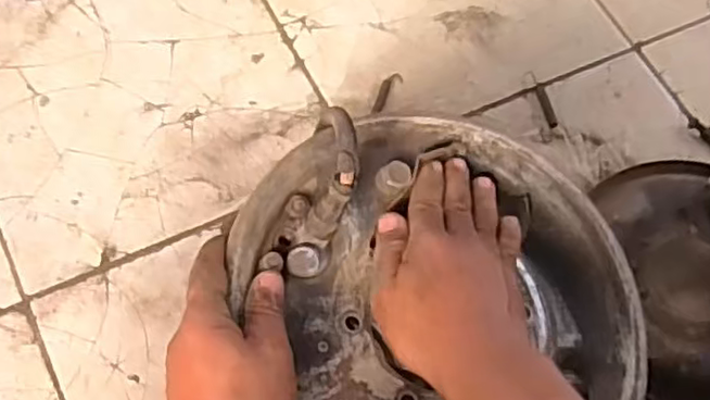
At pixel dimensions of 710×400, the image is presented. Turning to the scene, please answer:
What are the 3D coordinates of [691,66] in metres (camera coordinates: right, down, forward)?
(0.415, -0.162, 0.970)

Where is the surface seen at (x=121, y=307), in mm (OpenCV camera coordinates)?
(-253, 115, 726)

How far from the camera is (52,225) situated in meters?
0.75

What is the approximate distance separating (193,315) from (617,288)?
0.28 metres

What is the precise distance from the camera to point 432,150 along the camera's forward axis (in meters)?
0.48

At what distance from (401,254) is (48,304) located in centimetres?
46.9

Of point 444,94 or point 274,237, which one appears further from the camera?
point 444,94

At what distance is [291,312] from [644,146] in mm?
631

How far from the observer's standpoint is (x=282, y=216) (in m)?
0.44

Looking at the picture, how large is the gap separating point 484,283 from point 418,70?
0.55 m

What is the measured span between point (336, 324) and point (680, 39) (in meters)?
0.75

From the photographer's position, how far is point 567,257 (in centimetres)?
49.4

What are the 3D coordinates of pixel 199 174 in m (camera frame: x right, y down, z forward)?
(-0.184, -0.028, 0.807)

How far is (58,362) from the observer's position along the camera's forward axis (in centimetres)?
69.1

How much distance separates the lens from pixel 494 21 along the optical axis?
3.133 feet

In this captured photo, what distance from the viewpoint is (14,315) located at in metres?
0.71

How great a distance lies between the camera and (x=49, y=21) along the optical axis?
2.847 ft

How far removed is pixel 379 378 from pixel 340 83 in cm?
52.5

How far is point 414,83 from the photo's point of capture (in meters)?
0.90
